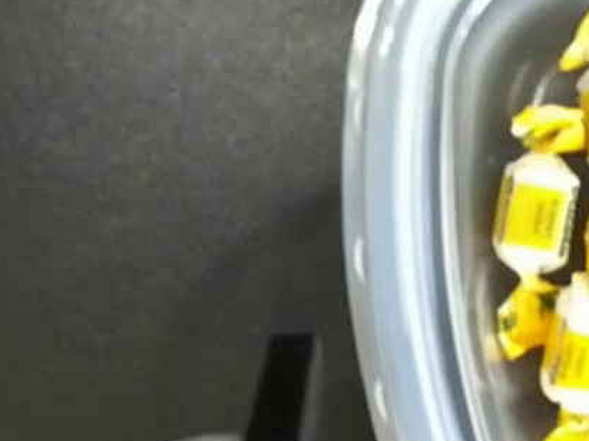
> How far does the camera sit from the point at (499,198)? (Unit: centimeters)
Approximately 23.0 cm
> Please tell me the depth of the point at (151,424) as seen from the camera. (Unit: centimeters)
Approximately 24.3 cm
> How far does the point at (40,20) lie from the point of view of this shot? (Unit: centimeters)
Approximately 23.9 cm
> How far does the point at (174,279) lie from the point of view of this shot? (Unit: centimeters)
Approximately 24.0 cm
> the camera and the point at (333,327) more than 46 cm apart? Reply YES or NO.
NO
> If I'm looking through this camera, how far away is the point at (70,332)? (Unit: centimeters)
Approximately 24.5 cm
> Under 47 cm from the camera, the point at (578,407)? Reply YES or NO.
YES
